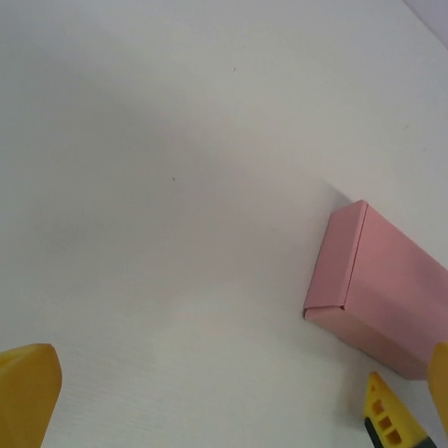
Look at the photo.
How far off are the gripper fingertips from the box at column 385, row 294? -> 219 millimetres
